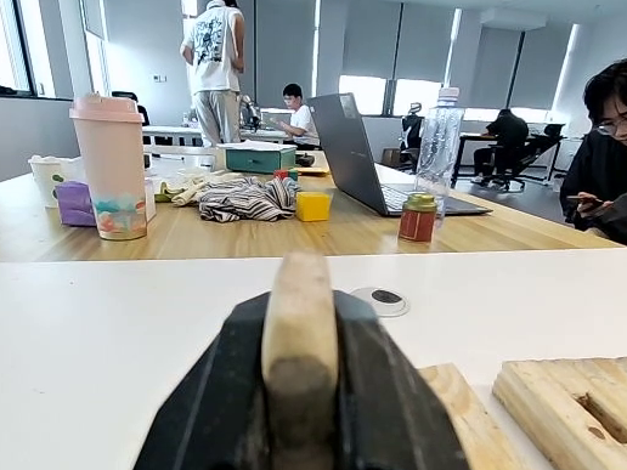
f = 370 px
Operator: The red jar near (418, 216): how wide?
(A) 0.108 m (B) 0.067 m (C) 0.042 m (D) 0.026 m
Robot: C
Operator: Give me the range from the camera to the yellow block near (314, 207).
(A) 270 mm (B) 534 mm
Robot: B
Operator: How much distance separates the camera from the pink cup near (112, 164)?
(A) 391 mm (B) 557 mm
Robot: A
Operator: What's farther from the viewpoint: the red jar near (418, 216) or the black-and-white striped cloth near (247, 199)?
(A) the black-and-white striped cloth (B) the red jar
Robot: A
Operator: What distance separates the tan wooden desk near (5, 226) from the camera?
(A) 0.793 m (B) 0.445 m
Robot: B
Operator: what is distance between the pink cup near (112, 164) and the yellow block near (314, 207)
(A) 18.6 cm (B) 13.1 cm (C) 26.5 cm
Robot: C
